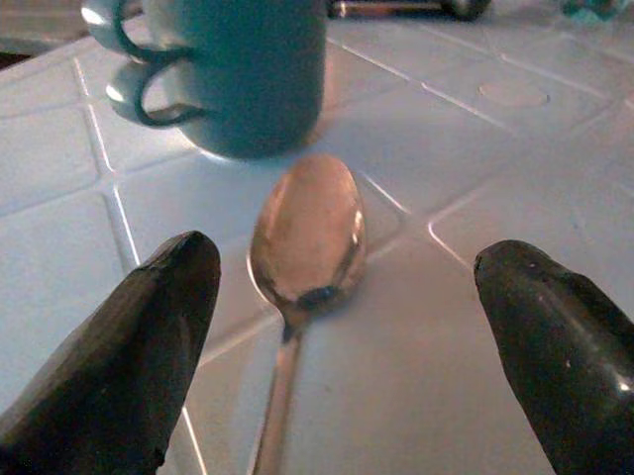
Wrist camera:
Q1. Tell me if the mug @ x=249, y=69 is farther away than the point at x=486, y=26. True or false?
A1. False.

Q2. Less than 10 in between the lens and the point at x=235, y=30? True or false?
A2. True.

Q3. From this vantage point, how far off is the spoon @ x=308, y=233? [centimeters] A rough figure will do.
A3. The depth is 14 cm.

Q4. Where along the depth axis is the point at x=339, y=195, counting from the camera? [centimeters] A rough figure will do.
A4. 15 cm, roughly.

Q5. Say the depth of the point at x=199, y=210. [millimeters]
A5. It's roughly 153 mm from the lens.

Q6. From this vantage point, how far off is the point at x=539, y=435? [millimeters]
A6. Estimated at 75 mm.

